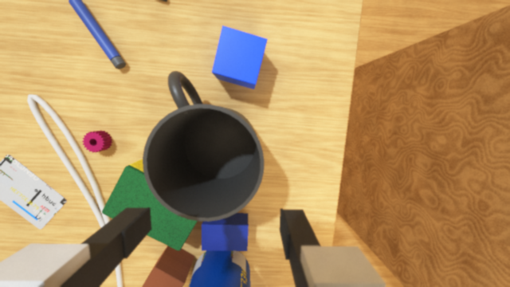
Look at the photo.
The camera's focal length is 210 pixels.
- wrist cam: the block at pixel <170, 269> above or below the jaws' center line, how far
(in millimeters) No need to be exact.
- Down by 118 mm.
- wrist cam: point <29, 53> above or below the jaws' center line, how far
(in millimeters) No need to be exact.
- Up by 125 mm.
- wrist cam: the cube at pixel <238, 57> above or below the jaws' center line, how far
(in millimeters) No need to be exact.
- Up by 112 mm.
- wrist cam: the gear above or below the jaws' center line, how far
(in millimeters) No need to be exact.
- Up by 28 mm.
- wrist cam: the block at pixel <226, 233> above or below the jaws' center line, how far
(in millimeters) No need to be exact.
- Down by 82 mm.
